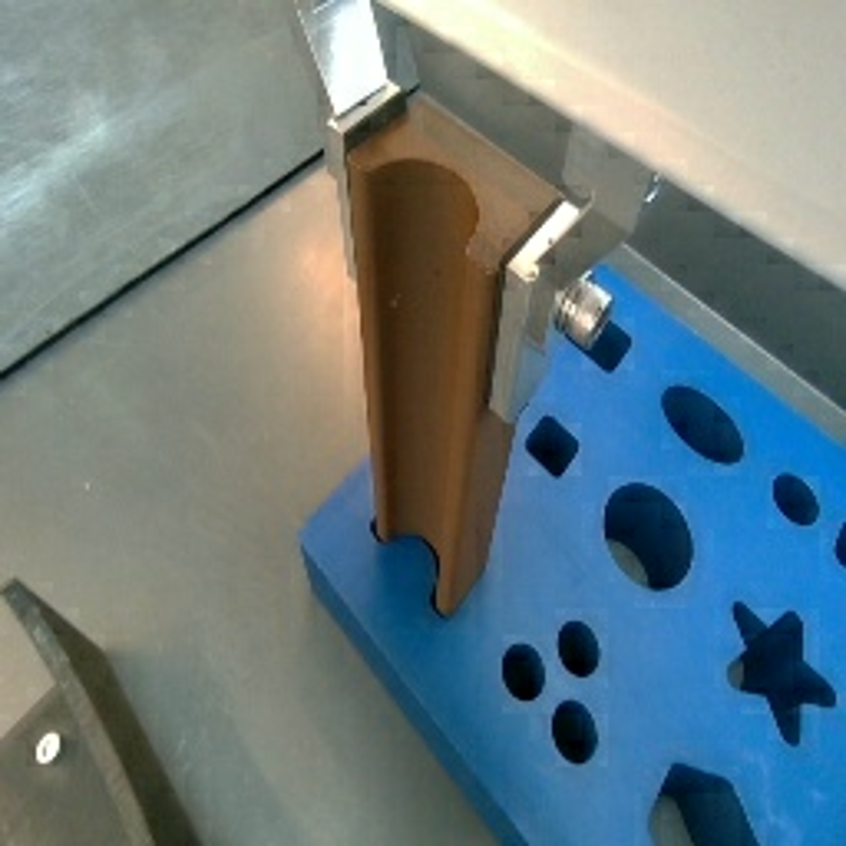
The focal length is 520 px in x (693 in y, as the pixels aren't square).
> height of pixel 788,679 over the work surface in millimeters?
Approximately 37 mm
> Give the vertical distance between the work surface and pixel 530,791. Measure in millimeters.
Approximately 49 mm
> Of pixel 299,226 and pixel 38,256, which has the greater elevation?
Pixel 38,256
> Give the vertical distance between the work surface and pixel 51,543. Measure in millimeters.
Approximately 0 mm
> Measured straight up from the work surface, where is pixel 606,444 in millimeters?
Approximately 50 mm
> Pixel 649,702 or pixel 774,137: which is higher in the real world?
Pixel 774,137
